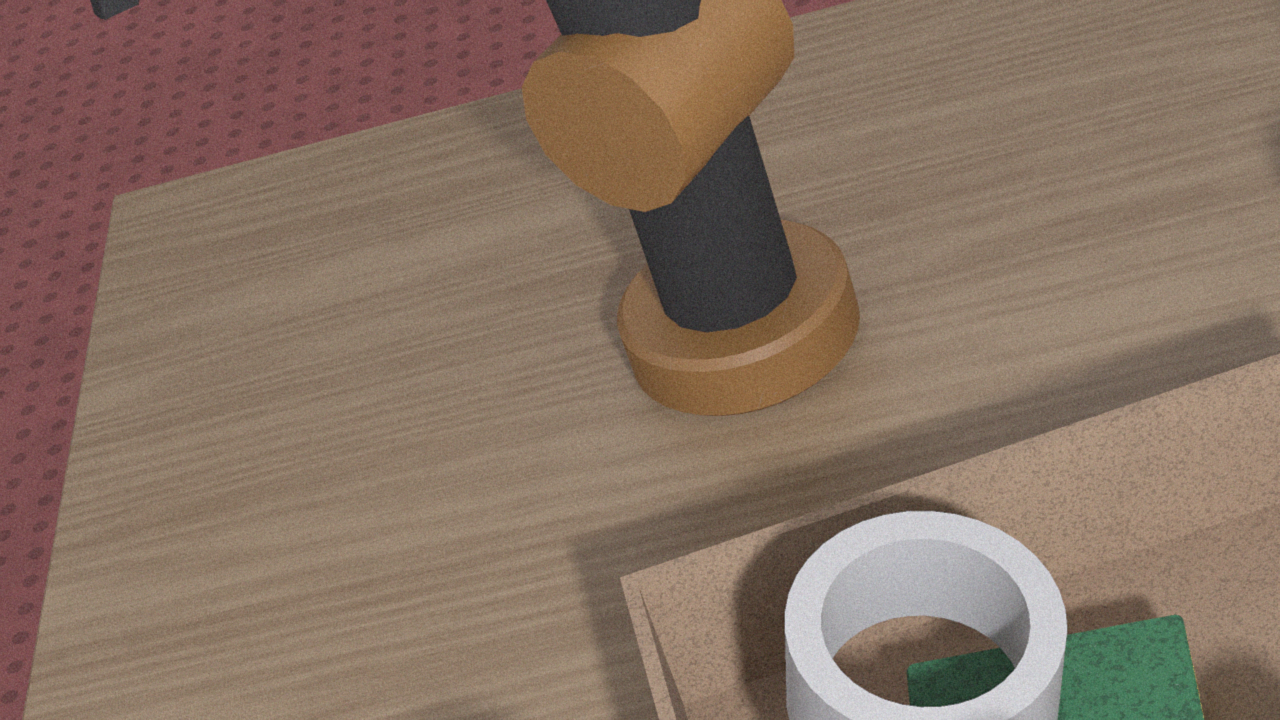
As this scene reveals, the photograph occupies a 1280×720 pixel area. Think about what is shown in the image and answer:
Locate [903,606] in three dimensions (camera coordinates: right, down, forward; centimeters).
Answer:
(10.1, 9.5, 107.5)

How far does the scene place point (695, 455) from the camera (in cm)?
129.2

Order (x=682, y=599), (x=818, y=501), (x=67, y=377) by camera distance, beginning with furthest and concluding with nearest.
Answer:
1. (x=67, y=377)
2. (x=818, y=501)
3. (x=682, y=599)

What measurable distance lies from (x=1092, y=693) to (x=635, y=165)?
0.32 meters

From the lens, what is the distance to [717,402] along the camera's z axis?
1298 mm

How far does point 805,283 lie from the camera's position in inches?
51.61

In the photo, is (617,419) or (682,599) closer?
(682,599)

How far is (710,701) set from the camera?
3.807ft

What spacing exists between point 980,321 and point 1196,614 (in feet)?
0.76

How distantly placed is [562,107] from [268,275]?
32.9 cm

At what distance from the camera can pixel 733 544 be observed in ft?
3.68

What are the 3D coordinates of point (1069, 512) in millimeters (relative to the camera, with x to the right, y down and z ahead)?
(175, 62, 1141)

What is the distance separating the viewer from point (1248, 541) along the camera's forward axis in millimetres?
1147

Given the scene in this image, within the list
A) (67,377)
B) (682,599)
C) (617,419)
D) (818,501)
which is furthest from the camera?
(67,377)

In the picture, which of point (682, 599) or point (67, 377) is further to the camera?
point (67, 377)

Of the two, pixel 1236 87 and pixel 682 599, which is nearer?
pixel 682 599

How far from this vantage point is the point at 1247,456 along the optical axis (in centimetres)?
114.1

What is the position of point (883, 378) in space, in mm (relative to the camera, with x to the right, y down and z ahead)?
(113, 9, 1298)

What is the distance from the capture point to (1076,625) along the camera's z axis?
113.7cm

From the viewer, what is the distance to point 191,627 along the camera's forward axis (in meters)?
1.30

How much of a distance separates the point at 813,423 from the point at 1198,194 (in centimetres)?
22.3

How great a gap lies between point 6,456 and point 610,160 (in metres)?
1.77

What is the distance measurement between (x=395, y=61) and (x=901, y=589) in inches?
90.00
